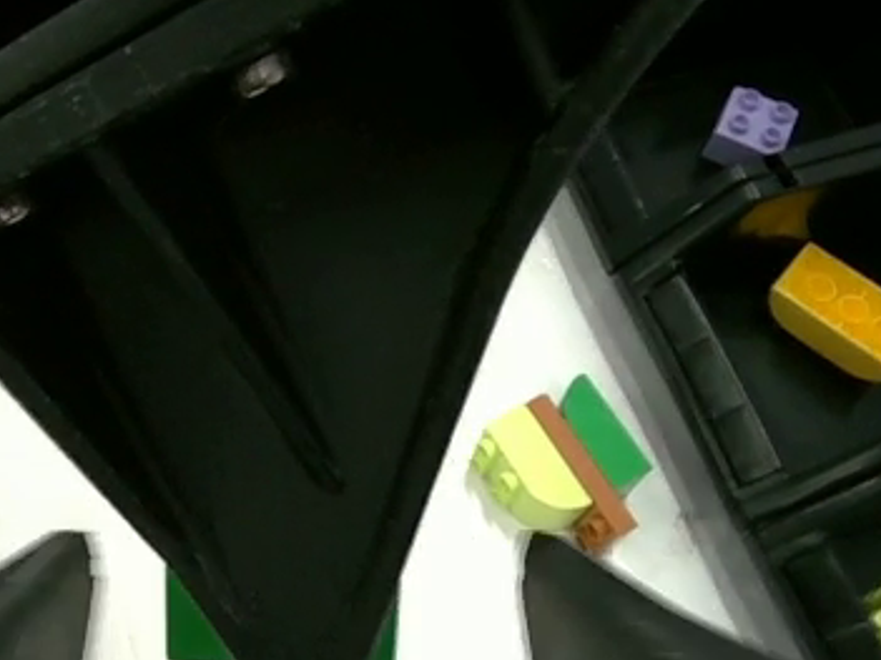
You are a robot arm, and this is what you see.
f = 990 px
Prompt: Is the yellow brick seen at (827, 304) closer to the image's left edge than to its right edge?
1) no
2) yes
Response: 1

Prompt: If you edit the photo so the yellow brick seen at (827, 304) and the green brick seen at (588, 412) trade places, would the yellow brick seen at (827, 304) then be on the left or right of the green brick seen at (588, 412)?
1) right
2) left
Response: 2

